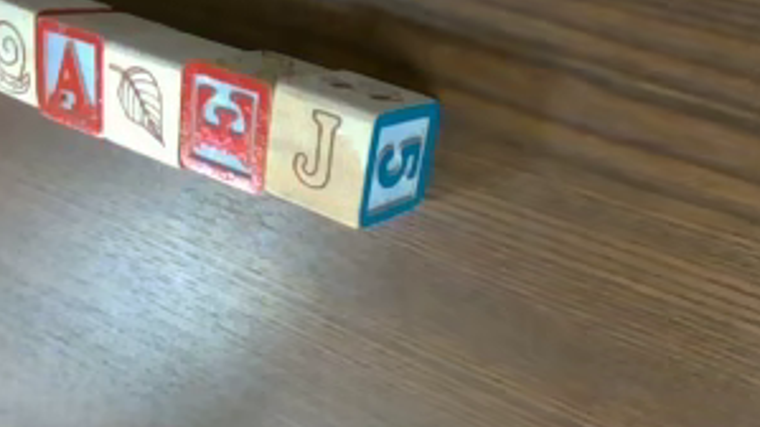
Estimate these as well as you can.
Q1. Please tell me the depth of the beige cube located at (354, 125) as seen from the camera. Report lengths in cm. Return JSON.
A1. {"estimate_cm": 19.3}

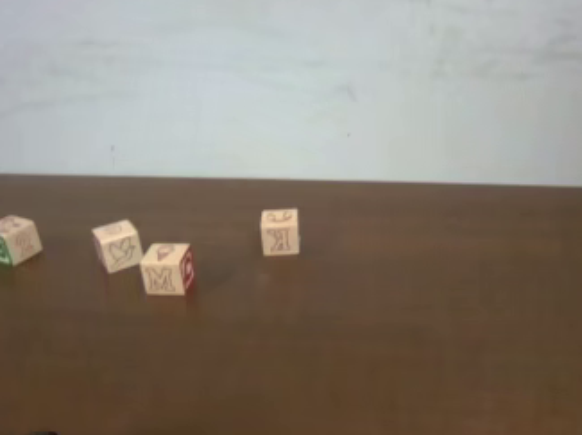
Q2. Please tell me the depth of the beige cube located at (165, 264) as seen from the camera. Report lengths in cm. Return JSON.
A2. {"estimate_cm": 43.0}

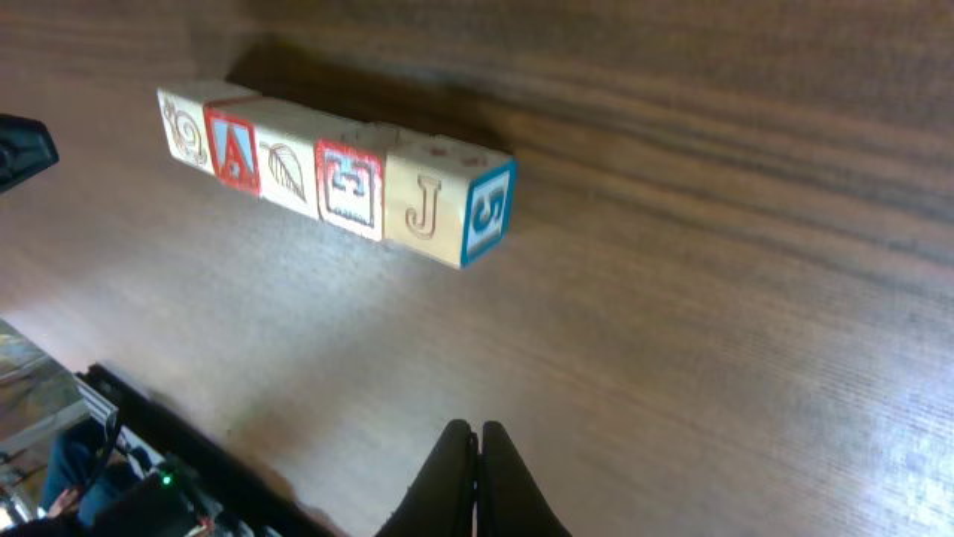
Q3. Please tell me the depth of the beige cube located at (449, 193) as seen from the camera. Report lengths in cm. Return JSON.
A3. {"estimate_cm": 14.0}

